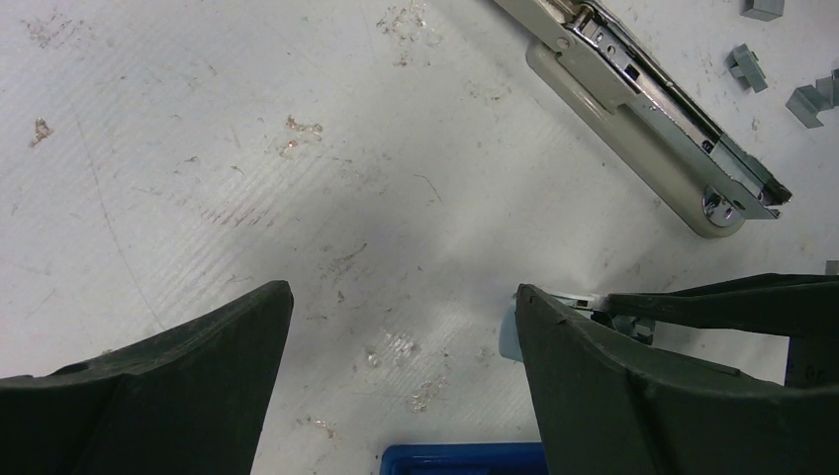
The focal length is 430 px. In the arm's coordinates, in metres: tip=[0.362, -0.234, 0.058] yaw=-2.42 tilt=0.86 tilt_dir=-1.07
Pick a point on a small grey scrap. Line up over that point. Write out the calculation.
Small grey scrap: at (747, 69)
Where the gripper would land: (381, 273)
Gap right in the picture ≈ 0.197 m
Gap up in the picture ≈ 0.105 m
Picture right, in the arm's axes = (cos(yaw), sin(yaw)) = (cos(-2.42), sin(-2.42)) = (-0.751, -0.661)
Picture up, in the arm's axes = (-sin(yaw), cos(yaw)) = (0.661, -0.751)
Move = gap right × picture right + gap up × picture up = 0.197 × (-0.751, -0.661) + 0.105 × (0.661, -0.751) = (-0.079, -0.209) m
New position = tip + move = (0.362, -0.234) + (-0.079, -0.209) = (0.283, -0.443) m
Length of the move = √((-0.079)² + (-0.209)²) = 0.223 m
Lined up to begin with (within 0.02 m)? 0.223 ≥ 0.02, so no
